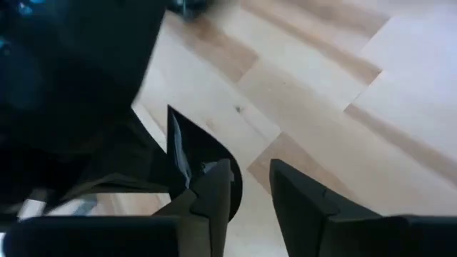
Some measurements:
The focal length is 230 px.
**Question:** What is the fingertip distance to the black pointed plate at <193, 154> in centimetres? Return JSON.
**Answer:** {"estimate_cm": 7.0}

